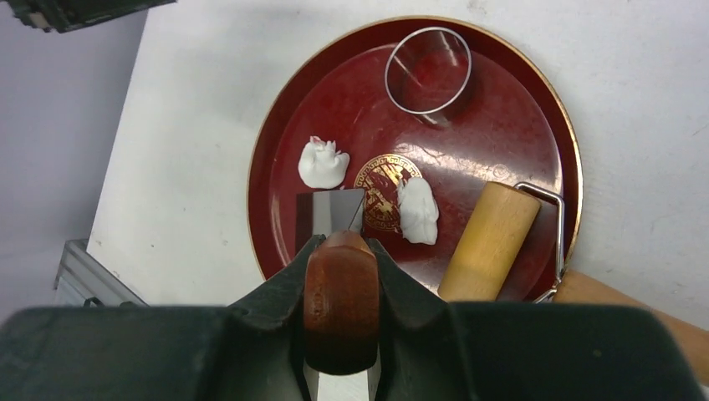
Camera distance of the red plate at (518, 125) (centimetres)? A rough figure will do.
28 centimetres
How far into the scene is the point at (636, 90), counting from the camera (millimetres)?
250 millimetres
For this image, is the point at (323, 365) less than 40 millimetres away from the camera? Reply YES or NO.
NO
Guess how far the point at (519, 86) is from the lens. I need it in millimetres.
280 millimetres
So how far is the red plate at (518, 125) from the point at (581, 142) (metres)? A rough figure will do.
0.05 metres
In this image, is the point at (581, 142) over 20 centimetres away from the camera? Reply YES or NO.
YES
